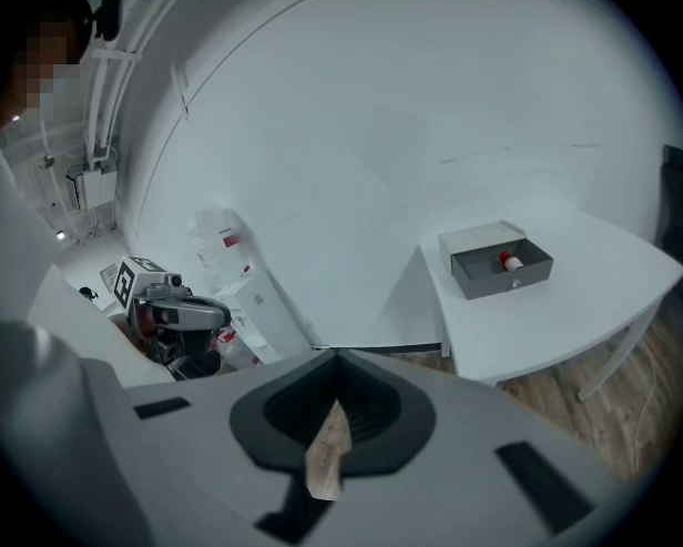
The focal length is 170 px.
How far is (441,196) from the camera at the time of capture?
0.553 m

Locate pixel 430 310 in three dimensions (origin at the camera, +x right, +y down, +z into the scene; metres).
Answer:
(0.465, 0.192, 0.810)

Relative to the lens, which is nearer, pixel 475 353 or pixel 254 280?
pixel 475 353

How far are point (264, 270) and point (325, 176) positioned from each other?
628 mm

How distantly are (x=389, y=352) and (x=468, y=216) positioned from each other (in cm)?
89.6

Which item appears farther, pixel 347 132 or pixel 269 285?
pixel 269 285

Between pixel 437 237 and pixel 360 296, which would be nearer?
pixel 437 237

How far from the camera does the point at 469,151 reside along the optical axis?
439 millimetres

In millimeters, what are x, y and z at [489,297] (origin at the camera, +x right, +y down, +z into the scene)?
(326, 56, 300)

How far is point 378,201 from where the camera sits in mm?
625

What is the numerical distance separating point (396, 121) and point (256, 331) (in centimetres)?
114.1

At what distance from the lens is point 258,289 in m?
0.869

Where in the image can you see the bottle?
[510,260]

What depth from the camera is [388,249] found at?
712mm

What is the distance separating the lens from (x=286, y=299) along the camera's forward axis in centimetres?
101.3

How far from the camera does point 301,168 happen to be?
0.622 metres

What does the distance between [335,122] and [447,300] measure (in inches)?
27.78

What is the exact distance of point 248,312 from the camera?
787 mm
